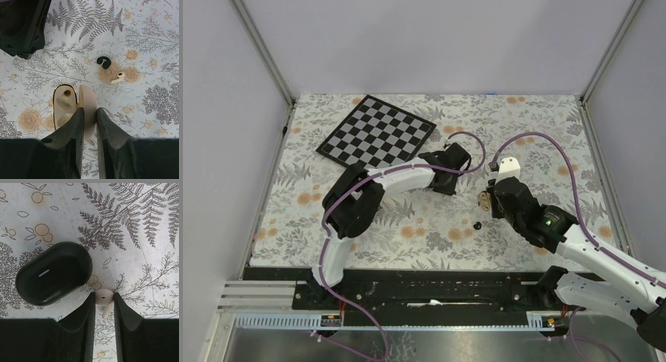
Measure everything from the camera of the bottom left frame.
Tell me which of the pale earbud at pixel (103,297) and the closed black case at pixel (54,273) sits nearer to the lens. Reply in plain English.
The closed black case is closest.
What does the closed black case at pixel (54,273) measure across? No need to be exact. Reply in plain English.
38 millimeters or so.
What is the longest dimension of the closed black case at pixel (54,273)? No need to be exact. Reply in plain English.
It's 66 millimeters long.
